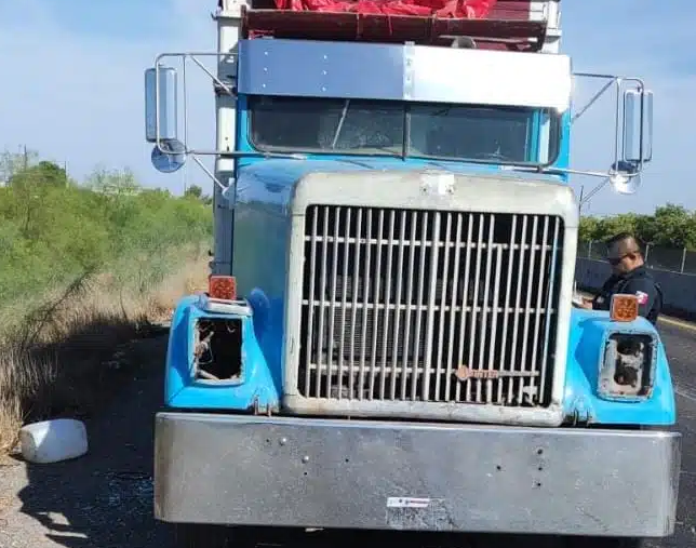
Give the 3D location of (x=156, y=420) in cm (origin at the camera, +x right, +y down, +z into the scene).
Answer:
(-87, 66, 440)

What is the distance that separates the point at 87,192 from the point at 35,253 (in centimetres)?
714

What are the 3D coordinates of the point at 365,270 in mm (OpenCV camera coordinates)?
(83, -15, 4472)

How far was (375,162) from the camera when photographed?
573 centimetres

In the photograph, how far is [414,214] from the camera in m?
4.45

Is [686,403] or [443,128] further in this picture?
[686,403]

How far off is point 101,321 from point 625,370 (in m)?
9.42

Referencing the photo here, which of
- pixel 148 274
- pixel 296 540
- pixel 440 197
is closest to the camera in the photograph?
pixel 440 197

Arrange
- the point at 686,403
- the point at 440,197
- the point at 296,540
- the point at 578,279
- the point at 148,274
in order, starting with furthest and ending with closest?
the point at 578,279, the point at 148,274, the point at 686,403, the point at 296,540, the point at 440,197

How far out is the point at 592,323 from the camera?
4766mm

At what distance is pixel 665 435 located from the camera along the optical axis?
14.6 ft

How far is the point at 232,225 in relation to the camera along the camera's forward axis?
21.3 ft

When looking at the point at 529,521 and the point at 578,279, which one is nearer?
the point at 529,521

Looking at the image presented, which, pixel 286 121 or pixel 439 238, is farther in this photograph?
pixel 286 121

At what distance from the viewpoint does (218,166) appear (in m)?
6.64

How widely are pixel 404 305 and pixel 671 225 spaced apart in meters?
41.0

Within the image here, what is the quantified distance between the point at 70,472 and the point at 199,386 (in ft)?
8.14

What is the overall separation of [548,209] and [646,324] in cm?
80

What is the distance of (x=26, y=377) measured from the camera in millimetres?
8247

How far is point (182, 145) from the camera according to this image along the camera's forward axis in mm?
6257

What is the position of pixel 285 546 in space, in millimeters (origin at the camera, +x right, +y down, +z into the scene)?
(-345, 1512, 5403)

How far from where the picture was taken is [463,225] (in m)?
4.47

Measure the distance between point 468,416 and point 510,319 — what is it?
498mm
